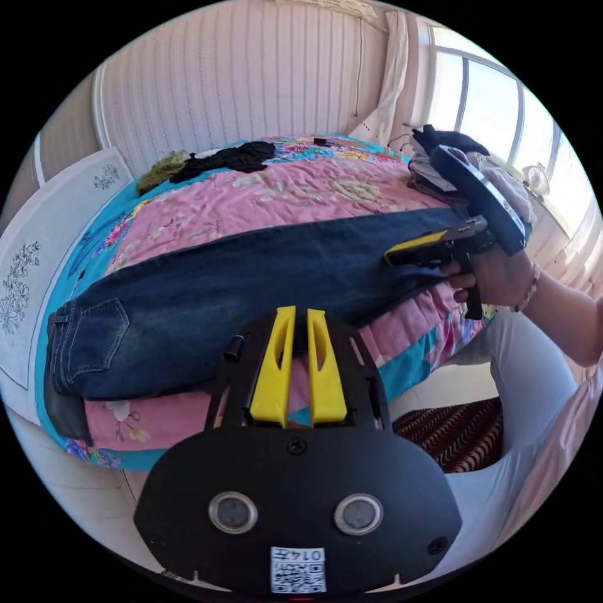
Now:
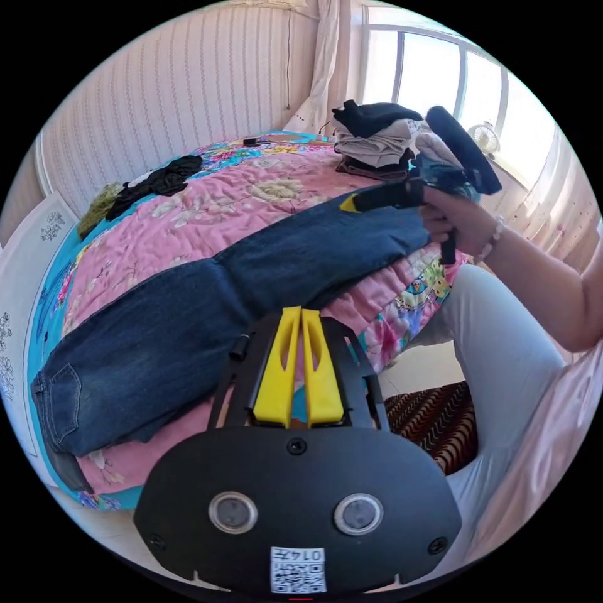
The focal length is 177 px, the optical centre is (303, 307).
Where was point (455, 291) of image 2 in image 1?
[500, 316]
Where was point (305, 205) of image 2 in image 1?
[388, 209]
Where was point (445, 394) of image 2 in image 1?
[474, 409]
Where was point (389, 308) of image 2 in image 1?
[454, 313]
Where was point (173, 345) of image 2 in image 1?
[269, 299]
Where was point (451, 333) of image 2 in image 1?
[491, 351]
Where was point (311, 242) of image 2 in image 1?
[399, 243]
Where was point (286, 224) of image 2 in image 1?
[377, 222]
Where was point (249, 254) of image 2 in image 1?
[347, 239]
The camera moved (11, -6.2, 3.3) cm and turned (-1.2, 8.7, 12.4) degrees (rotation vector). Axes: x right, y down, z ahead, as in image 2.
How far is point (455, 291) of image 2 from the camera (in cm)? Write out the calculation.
In image 1: (500, 316)
Lens distortion: too large to triangulate
Depth by eye ≈ 38.4 cm
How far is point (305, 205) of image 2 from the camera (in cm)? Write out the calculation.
In image 1: (388, 209)
Lens distortion: too large to triangulate
Depth by eye ≈ 45.0 cm
